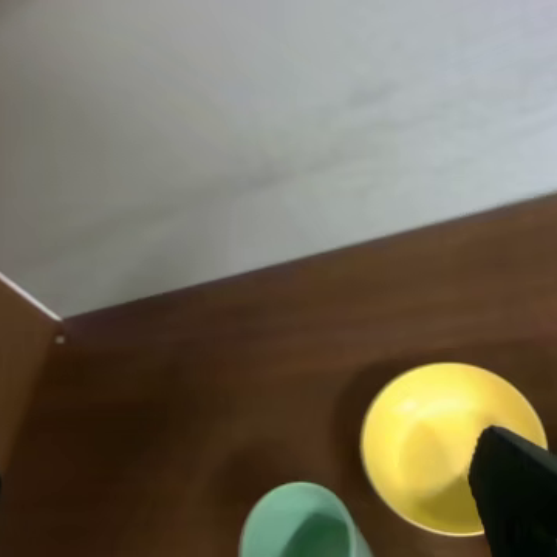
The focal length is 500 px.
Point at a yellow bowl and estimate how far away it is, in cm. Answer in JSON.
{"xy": [438, 404], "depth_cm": 39.8}
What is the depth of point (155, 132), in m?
0.47
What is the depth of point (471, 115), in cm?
42.2
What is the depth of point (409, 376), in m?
0.39
